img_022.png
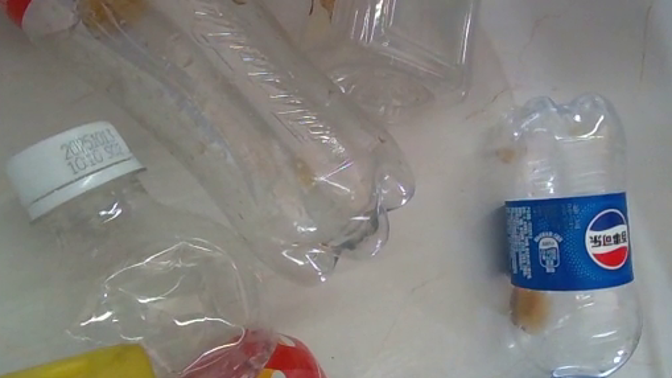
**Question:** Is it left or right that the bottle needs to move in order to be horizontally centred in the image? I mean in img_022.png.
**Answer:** left

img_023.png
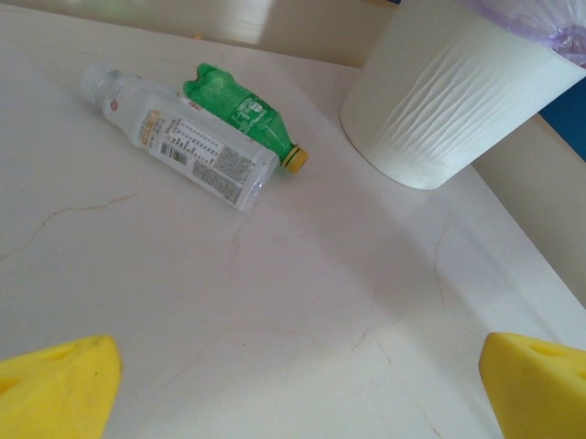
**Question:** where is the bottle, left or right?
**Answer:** left

